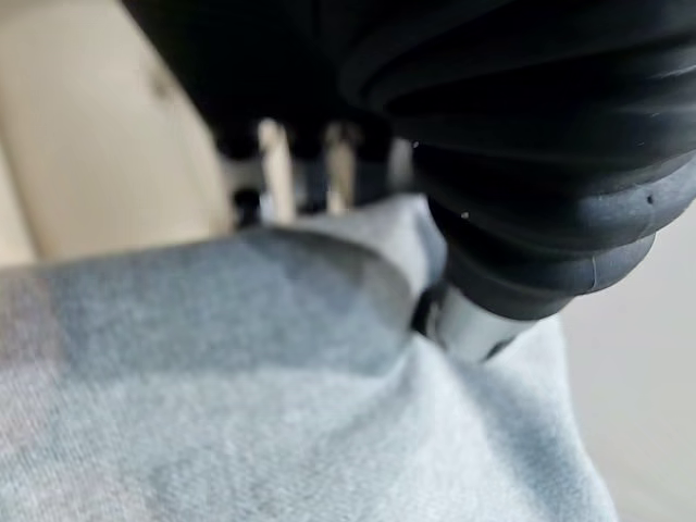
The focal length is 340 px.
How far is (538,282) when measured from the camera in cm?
6.8

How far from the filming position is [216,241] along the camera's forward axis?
0.087 m

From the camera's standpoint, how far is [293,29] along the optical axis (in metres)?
0.074

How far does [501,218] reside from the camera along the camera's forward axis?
63 mm

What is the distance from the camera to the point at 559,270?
6.8 centimetres

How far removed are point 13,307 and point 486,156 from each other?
11.0 cm

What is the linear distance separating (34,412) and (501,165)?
0.363 ft

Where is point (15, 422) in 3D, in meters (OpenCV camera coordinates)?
(-0.073, 0.031, 0.073)

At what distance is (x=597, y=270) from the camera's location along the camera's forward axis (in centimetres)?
6.9

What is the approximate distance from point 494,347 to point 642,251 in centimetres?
3.9

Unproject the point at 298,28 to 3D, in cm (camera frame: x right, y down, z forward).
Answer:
(-1.2, -5.2, 7.1)

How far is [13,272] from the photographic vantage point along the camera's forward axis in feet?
0.267

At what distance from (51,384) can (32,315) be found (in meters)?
0.017

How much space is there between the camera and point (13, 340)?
0.079 meters

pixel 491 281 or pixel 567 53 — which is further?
pixel 491 281

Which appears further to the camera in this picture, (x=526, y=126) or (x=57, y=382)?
(x=57, y=382)

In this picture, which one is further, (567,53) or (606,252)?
(606,252)

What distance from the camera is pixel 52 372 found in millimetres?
79

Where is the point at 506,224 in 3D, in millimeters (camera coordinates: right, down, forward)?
(28, -10, 63)

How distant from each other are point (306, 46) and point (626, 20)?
0.063 meters

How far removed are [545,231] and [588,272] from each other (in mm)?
17
